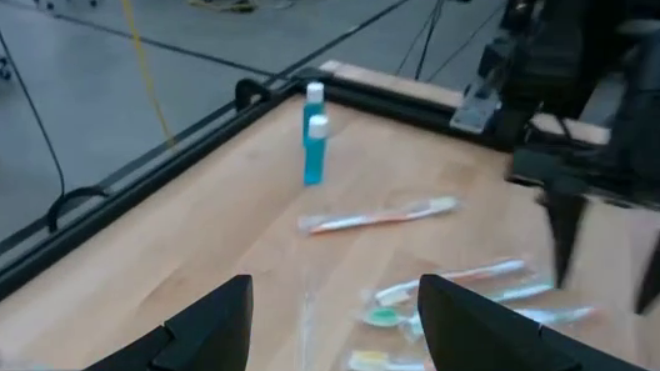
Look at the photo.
### In 3D, how far are the fingertips from the toothbrush at [370, 362]? A rough figure will do.
272 millimeters

